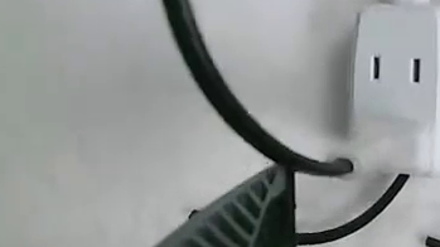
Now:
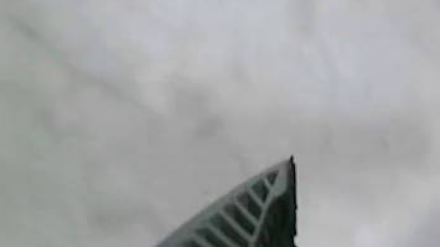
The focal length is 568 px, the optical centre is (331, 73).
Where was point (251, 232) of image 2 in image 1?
on the gripper
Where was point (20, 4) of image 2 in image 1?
out of view
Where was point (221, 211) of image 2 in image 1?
on the gripper
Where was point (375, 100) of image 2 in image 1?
out of view
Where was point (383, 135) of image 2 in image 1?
out of view
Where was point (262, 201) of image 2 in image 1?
on the gripper
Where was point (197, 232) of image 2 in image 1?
on the gripper
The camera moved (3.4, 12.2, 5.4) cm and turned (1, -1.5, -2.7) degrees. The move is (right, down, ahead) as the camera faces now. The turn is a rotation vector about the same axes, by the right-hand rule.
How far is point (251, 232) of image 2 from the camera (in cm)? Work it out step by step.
Same point in image 1: it moves with the camera, so can't triangulate
Estimated depth ≈ 10.5 cm
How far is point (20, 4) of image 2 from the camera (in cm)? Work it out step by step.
Same point in image 1: out of view, so can't triangulate
Estimated depth ≈ 16.4 cm
